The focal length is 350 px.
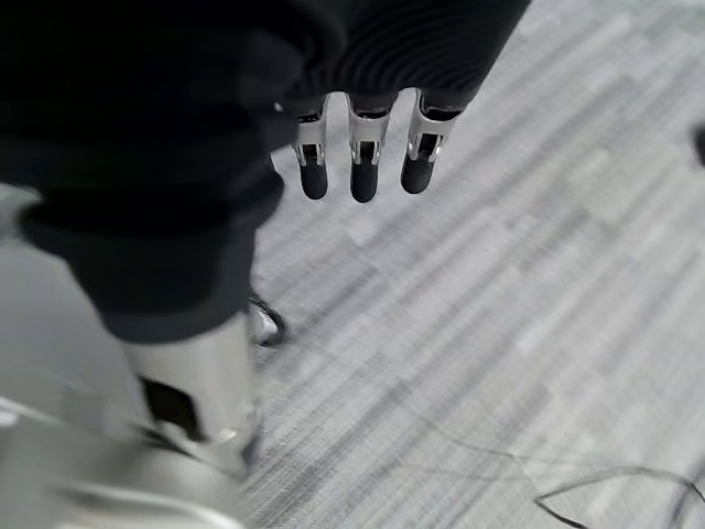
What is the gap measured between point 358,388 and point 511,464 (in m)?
0.33

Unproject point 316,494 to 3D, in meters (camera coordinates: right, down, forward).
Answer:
(-0.032, 0.352, 0.575)

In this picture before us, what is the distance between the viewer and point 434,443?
62.2 cm

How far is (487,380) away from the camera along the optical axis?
656 millimetres

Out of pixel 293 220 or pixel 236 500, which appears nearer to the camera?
pixel 236 500

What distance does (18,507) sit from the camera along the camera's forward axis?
0.590ft

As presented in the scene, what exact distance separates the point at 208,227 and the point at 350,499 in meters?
0.65

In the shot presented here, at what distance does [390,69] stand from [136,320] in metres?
0.07

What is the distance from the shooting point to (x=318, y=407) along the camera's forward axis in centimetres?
58.7

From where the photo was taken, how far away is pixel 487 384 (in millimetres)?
656

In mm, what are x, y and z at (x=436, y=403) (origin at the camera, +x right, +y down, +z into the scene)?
(182, 224, 632)

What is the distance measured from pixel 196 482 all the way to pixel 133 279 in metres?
0.14

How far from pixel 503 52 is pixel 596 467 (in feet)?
2.76

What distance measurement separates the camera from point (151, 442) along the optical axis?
17.5 cm

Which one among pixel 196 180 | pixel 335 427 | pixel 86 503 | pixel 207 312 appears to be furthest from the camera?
pixel 335 427

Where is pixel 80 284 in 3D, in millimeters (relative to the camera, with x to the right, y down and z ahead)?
(-49, 1, 66)

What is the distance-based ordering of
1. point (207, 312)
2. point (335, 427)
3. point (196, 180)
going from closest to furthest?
point (196, 180), point (207, 312), point (335, 427)

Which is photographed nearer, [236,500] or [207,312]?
[207,312]

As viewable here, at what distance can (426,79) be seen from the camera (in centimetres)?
6.3

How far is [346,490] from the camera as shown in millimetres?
584

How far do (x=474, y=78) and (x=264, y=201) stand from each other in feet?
0.15

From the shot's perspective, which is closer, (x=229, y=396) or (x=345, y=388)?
(x=229, y=396)

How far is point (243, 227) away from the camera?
0.211ft
